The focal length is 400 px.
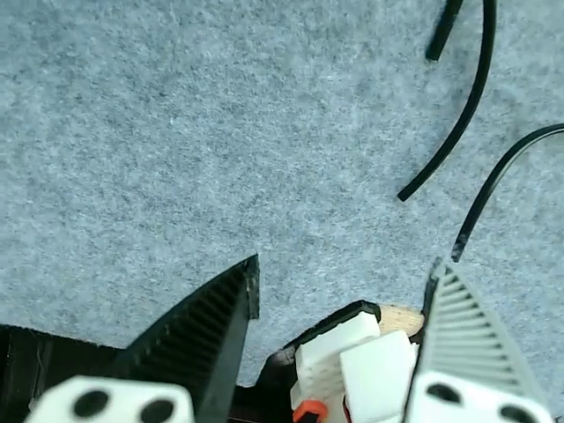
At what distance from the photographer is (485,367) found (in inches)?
3.17

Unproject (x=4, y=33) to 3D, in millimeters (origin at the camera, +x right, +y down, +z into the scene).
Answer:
(-110, -70, 156)

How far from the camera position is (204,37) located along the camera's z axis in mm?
161

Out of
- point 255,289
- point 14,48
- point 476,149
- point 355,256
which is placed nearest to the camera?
point 255,289

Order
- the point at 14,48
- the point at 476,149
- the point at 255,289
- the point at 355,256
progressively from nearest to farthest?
the point at 255,289 < the point at 14,48 < the point at 476,149 < the point at 355,256

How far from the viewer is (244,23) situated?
0.159 m

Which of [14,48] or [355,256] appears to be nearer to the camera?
[14,48]

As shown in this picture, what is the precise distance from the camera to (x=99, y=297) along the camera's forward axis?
0.228 m

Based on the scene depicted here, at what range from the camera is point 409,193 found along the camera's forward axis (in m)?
0.196

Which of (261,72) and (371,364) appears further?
(371,364)

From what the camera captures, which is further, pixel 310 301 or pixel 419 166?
pixel 310 301

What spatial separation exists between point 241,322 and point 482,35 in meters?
0.149

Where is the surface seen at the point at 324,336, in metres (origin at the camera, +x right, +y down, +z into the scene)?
(0.026, 0.076, 0.244)

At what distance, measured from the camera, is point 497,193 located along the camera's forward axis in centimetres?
20.4

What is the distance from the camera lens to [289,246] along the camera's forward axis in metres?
0.214

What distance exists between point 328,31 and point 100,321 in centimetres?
20.2

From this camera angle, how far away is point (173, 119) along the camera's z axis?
0.177 metres

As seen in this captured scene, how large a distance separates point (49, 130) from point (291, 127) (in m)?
0.107

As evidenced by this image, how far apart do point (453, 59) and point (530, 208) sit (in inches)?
3.72

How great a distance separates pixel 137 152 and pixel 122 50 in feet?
0.146

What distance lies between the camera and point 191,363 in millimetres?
86

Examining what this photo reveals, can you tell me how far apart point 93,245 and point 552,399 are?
0.344 meters

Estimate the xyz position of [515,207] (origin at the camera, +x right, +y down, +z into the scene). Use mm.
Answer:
(122, -2, 209)
